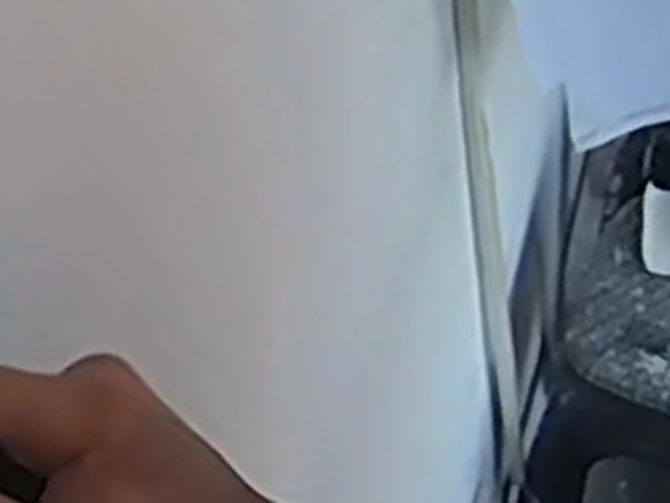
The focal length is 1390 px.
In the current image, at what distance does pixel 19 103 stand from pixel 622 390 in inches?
35.67

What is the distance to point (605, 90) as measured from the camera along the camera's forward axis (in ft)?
3.516

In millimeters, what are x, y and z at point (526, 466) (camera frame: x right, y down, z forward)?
(209, 235, 1509)

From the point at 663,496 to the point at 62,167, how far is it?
141.5 centimetres

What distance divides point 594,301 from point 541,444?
17.8 cm

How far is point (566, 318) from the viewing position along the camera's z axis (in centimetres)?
143.2

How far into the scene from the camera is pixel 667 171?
5.232 feet

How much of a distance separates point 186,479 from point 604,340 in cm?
108.8

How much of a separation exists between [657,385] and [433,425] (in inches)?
8.98

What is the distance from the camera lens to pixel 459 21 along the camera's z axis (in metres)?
1.039

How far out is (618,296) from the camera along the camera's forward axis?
4.749 ft

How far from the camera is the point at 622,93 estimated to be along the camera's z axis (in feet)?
3.531

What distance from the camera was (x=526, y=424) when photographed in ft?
4.854

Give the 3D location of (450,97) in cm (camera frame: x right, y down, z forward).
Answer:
(8.8, -11.7, 106.0)

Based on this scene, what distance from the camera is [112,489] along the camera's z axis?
35.1 centimetres

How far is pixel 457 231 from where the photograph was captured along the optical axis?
1.177 metres

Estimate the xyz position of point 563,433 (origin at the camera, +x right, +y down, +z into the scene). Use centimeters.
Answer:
(24.7, 19.7, 149.2)
